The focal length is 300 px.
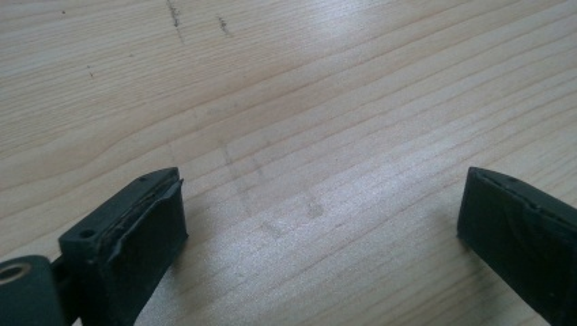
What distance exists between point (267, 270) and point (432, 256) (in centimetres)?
5.4

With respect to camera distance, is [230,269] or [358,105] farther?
[358,105]

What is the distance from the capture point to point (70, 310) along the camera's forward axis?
5.5cm

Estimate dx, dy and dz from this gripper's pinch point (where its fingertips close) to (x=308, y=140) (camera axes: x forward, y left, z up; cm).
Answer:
(0.2, 0.2, 1.6)

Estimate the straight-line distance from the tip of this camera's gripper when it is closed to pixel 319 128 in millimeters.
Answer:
22

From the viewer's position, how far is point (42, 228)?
0.334 ft

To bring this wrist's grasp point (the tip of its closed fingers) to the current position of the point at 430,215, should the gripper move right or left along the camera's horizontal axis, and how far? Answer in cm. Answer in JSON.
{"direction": "right", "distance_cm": 4.0}

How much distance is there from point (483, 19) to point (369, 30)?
0.058 m

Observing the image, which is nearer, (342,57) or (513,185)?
(513,185)

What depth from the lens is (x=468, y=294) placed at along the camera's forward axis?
91 mm

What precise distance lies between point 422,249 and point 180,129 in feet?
0.327

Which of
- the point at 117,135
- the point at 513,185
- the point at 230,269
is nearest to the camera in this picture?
the point at 513,185

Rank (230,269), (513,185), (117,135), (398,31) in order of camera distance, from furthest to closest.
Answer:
1. (398,31)
2. (117,135)
3. (230,269)
4. (513,185)

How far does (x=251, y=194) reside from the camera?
0.106 meters

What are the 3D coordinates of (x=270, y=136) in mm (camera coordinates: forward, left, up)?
(116, 7, 11)

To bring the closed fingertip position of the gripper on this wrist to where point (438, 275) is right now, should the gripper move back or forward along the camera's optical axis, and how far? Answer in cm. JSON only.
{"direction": "back", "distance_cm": 2.0}

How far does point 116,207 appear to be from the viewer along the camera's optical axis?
0.216ft

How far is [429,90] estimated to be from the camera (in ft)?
0.413

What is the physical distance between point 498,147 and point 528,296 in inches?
2.53

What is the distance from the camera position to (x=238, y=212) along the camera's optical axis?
104 millimetres

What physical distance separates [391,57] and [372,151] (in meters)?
0.051

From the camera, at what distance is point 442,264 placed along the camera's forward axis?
95 mm

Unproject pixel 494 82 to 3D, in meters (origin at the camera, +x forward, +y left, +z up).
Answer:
(0.128, -0.090, 0.036)

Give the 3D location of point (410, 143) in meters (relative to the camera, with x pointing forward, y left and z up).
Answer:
(0.115, -0.047, 0.008)

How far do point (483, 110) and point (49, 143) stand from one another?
177 mm

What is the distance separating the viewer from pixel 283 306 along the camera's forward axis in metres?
0.091
